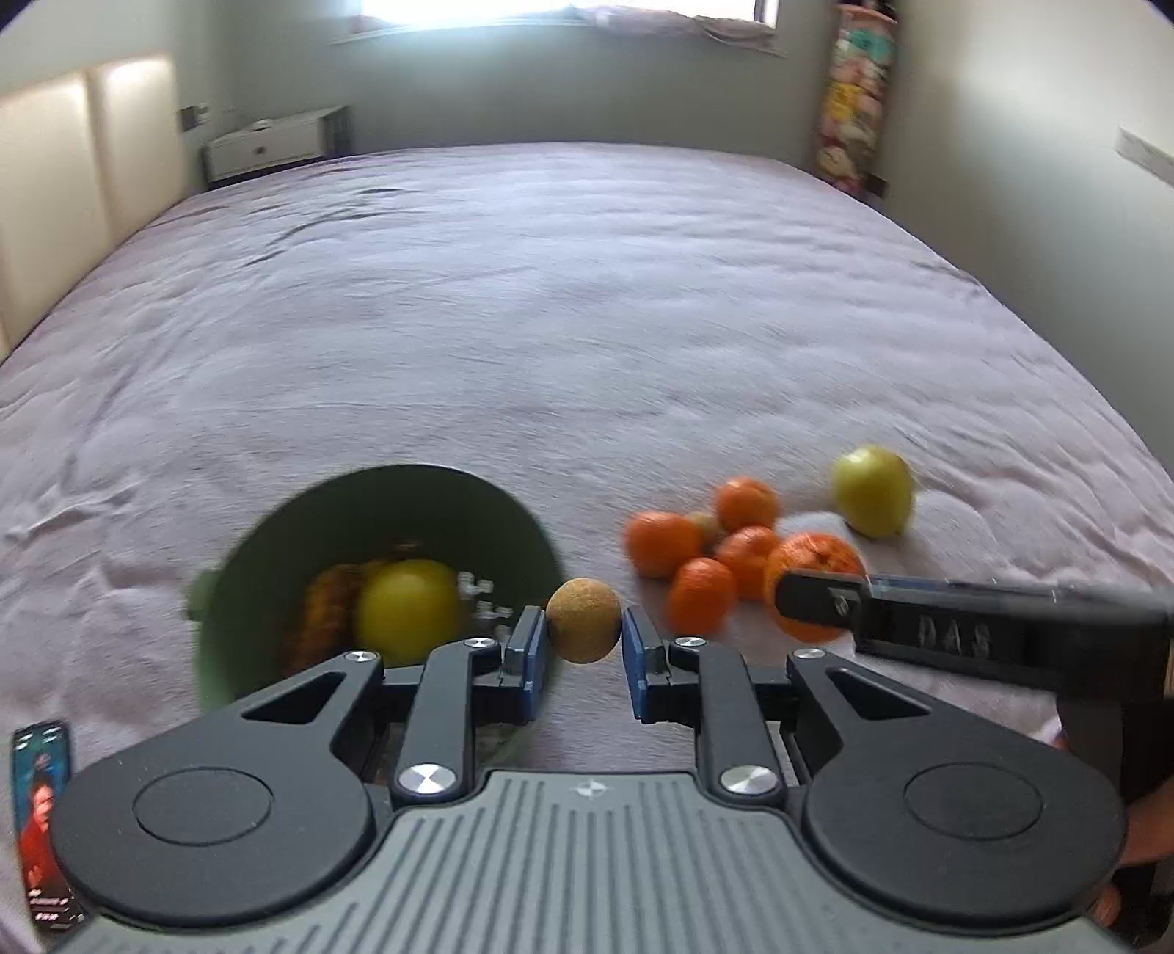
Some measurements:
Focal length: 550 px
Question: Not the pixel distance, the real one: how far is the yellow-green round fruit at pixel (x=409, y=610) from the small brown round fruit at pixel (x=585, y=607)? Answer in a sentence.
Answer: The distance is about 156 mm.

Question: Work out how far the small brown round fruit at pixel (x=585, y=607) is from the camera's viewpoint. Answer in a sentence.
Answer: I'd say 146 mm.

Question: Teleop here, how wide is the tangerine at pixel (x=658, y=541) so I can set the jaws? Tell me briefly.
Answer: Around 50 mm across.

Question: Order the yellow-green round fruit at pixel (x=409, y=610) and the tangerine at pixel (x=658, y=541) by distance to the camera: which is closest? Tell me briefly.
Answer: The yellow-green round fruit, by the look of it.

